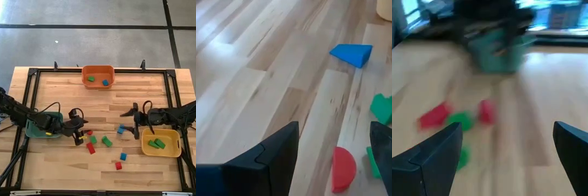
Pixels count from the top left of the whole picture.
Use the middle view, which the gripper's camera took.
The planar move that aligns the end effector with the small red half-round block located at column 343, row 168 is 11 millimetres to the right and 58 millimetres down.
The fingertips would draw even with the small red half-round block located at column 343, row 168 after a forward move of 31 millimetres.
